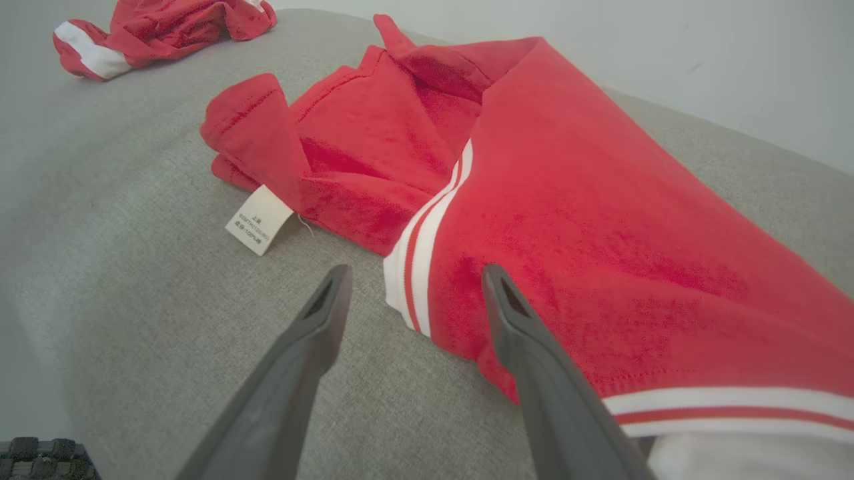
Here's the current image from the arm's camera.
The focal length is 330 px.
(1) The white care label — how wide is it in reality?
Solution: 31 millimetres
